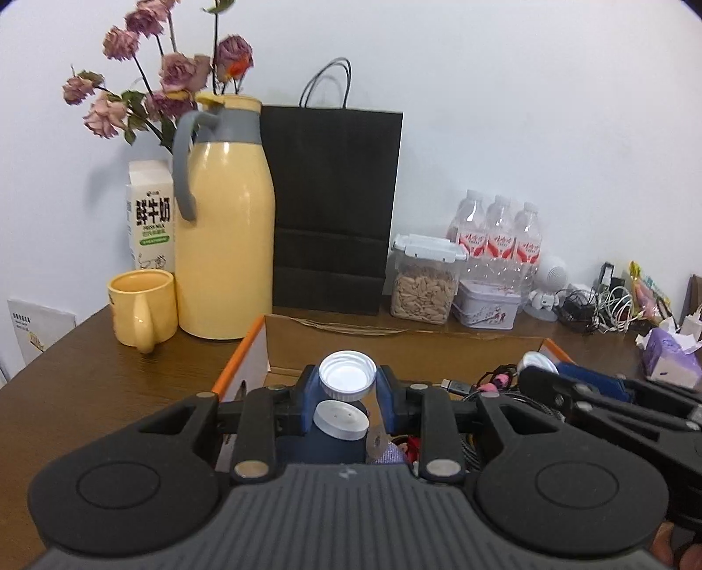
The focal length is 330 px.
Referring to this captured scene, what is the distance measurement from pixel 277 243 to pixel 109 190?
0.464m

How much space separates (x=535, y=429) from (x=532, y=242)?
0.596 m

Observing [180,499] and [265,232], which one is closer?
[180,499]

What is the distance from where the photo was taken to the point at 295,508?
0.048 meters

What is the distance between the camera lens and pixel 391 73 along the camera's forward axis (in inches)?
20.04

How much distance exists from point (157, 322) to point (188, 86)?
32.4 centimetres

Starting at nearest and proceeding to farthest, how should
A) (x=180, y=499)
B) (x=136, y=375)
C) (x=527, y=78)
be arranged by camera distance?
(x=180, y=499) < (x=136, y=375) < (x=527, y=78)

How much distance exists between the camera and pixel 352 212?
0.494m

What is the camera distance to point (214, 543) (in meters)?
0.037

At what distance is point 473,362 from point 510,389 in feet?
0.361

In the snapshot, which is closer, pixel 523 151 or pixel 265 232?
pixel 265 232

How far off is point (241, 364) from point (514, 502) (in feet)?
0.795

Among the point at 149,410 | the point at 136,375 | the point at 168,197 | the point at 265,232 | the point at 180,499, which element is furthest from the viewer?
the point at 168,197

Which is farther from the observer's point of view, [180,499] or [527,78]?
[527,78]

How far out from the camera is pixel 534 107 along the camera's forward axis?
515 millimetres

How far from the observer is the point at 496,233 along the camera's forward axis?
1.883 ft

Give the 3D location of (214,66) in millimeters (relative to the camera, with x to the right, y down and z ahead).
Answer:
(-190, -321, 353)

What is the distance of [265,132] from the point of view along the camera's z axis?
463mm

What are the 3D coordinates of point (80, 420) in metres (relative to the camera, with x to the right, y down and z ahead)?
(-0.258, 0.122, 0.218)

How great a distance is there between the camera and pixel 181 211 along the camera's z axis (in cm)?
33.1

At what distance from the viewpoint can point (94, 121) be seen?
313 mm

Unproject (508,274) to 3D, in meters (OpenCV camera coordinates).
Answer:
(0.308, -0.036, 0.581)

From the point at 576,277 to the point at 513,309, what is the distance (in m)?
0.280
